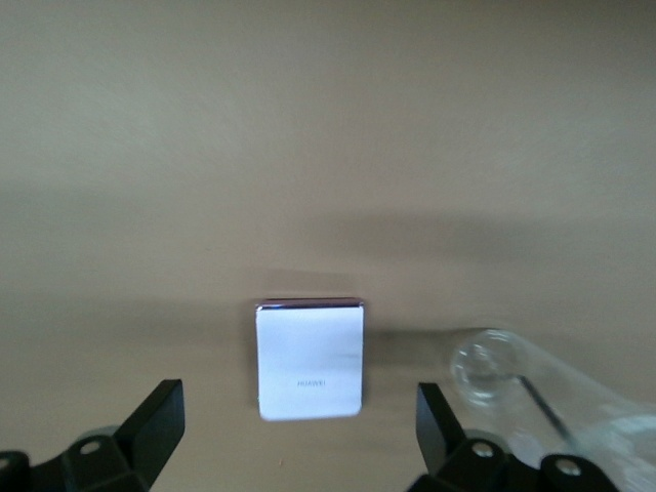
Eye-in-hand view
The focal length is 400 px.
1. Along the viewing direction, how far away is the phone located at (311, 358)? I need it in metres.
0.28 m
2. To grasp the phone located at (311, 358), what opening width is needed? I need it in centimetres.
8 cm
